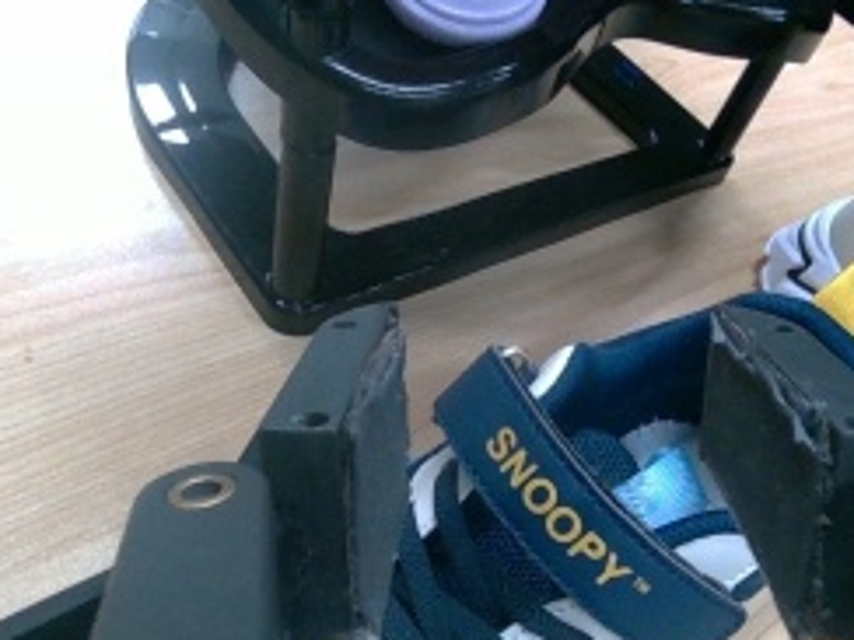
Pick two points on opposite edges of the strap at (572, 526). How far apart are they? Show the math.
Actual size ≈ 2.0 cm
Opposite edges: (540, 559), (608, 493)
Size in the image = √((608 − 540)² + (559 − 493)²) = 95 px
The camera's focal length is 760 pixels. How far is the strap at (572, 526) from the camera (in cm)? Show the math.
Depth = focal length × actual size ÷ size in the image = 760 × 2.0 ÷ 95 = 16.0 cm
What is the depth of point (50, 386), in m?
0.233
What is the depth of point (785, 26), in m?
0.296
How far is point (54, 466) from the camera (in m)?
0.219
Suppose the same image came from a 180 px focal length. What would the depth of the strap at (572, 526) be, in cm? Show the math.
Depth = focal length × actual size ÷ size in the image = 180 × 2.0 ÷ 95 = 3.8 cm
